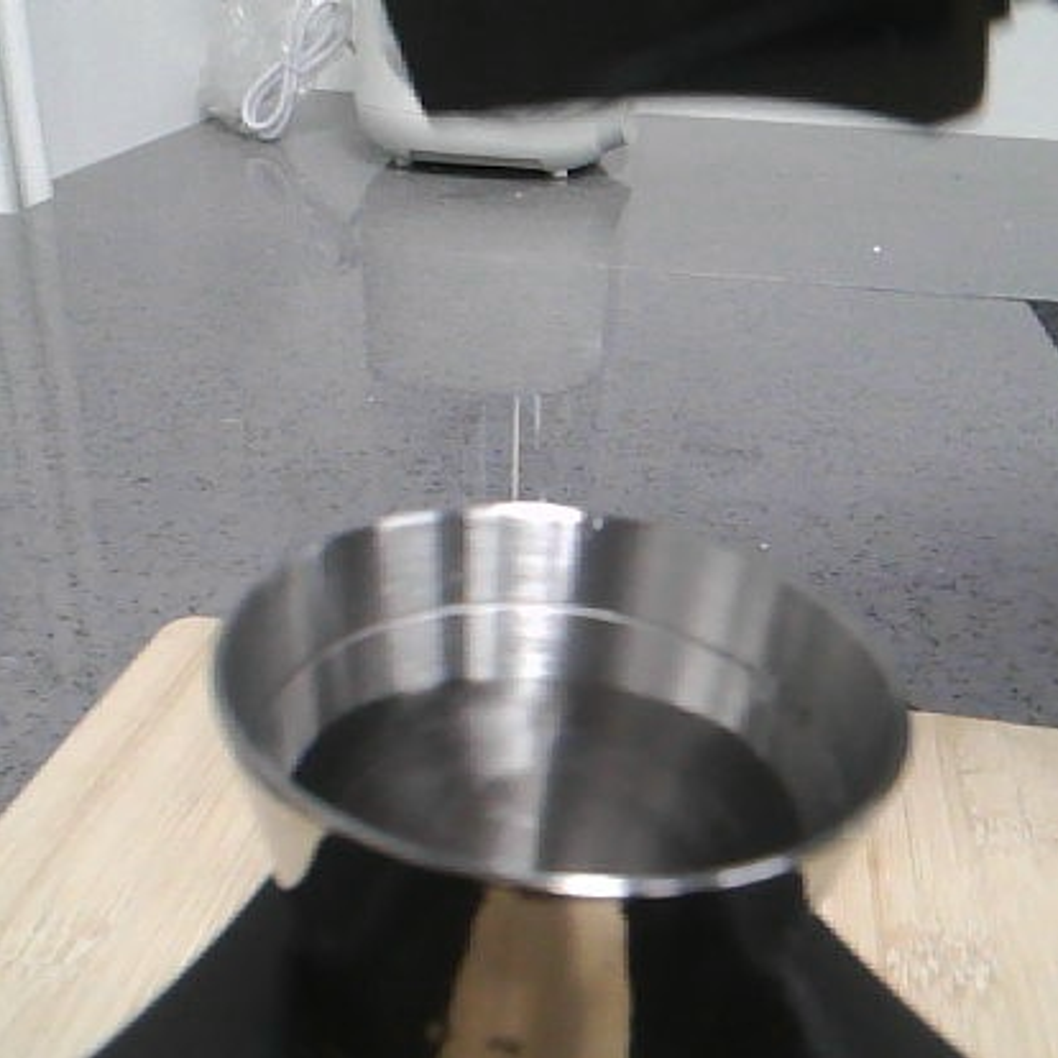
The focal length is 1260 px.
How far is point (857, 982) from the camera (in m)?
0.088
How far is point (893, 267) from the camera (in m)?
0.753
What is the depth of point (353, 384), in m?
0.538
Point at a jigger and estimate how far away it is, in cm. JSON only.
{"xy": [530, 727], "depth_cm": 10.6}
